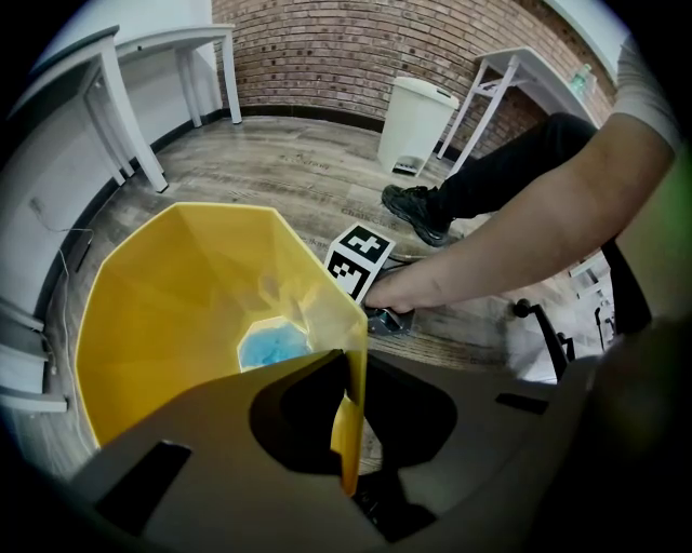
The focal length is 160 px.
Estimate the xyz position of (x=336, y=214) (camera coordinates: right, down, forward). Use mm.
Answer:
(-30, -186, 500)

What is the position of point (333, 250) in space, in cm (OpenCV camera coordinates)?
(-1.5, -2.6, 18.7)

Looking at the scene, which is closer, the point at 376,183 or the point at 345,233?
the point at 345,233

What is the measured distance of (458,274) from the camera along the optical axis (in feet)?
0.519

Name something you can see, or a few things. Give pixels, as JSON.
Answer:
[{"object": "yellow trash bin", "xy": [185, 314]}]

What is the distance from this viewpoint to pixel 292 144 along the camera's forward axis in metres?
0.702

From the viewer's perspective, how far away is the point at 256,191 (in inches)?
19.77

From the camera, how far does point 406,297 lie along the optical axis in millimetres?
200

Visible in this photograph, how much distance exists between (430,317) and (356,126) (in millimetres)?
1311

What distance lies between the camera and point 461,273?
156 millimetres

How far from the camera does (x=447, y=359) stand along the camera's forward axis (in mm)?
348

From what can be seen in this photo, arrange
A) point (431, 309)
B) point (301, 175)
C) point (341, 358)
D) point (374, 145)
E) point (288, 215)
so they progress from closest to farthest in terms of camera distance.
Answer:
point (341, 358)
point (431, 309)
point (288, 215)
point (301, 175)
point (374, 145)

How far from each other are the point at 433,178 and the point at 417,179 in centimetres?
12.5

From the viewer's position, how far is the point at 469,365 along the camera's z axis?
34.5cm

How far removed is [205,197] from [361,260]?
0.670 m

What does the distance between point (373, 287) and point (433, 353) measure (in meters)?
0.284

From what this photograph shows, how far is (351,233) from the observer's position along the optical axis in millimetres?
204

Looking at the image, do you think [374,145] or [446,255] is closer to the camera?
[446,255]
